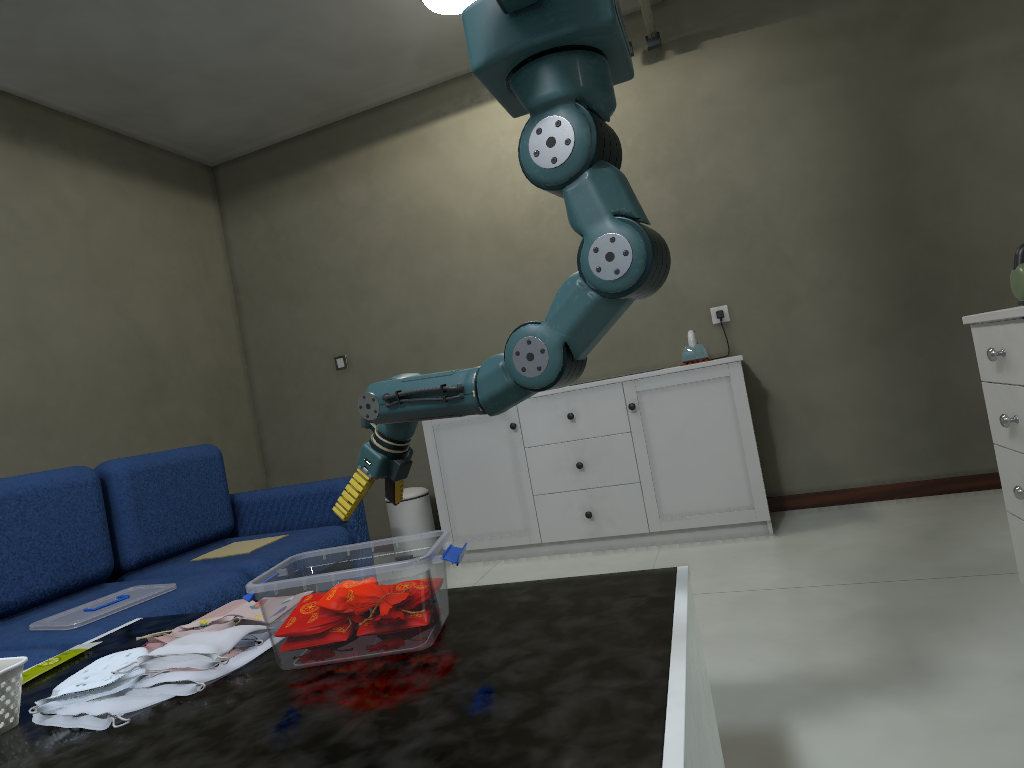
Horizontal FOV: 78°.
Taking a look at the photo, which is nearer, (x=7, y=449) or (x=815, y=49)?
(x=7, y=449)

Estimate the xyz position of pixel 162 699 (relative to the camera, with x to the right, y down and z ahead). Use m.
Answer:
(-0.563, 0.509, 1.024)

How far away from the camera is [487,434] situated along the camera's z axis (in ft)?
10.409

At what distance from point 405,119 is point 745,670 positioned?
131.67 inches

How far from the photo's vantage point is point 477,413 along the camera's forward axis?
0.886 meters

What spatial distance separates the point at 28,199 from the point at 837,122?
12.662 ft

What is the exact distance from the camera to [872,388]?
118.68 inches

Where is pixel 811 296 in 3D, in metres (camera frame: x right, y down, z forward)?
(1.454, -0.425, 3.082)

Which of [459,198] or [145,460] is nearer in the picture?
[145,460]

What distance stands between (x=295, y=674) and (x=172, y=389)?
3.027 m

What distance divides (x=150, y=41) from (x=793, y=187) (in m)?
3.048

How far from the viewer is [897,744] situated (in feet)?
4.087

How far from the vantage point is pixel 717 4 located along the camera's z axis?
10.374 ft

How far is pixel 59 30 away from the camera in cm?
266.0

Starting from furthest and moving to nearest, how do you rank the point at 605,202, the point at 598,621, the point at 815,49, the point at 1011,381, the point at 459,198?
the point at 459,198 > the point at 815,49 > the point at 1011,381 > the point at 598,621 > the point at 605,202

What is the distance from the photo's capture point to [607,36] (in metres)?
0.739

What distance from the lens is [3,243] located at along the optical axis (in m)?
2.874

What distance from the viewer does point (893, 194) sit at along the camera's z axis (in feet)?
9.687

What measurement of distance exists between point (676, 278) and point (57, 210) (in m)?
3.119

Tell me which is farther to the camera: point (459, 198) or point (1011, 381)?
point (459, 198)

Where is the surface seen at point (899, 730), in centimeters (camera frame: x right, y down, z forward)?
(78.6, 70.3, 128.8)

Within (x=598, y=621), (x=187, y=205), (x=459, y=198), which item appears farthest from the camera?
(x=187, y=205)

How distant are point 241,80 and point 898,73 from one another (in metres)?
3.194
